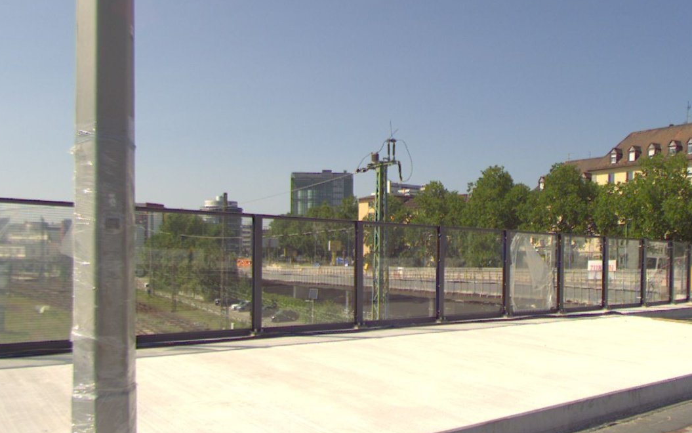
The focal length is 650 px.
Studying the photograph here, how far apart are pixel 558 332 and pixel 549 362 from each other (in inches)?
119

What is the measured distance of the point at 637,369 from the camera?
25.7 ft

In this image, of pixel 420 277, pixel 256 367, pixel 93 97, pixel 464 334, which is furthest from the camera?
pixel 420 277

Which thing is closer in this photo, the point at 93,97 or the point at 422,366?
the point at 93,97

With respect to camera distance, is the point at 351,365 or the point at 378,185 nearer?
the point at 351,365

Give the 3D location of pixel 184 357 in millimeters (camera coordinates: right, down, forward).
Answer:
(-1959, 1662, 8038)

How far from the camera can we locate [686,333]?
1123 cm

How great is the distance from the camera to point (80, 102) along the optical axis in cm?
439

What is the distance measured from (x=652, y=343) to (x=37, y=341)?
266 ft

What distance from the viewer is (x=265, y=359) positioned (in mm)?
7988

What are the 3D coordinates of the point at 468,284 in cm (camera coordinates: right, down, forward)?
(1134, 602, 5902)

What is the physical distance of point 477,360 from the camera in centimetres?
819

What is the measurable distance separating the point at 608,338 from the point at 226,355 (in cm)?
628

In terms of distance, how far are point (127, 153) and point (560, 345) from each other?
286 inches

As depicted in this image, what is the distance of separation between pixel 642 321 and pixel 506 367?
683cm

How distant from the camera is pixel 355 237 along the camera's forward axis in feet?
37.1

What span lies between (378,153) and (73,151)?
2285 cm

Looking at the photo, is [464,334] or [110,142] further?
[464,334]

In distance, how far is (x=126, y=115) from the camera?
4.49 metres

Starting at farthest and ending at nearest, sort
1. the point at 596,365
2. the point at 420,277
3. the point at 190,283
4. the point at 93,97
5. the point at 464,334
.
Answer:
1. the point at 420,277
2. the point at 464,334
3. the point at 190,283
4. the point at 596,365
5. the point at 93,97

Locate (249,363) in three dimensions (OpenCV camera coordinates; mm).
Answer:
(-1113, 1655, 7577)

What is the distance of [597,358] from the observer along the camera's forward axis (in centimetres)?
848

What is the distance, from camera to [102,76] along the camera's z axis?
4.39 meters
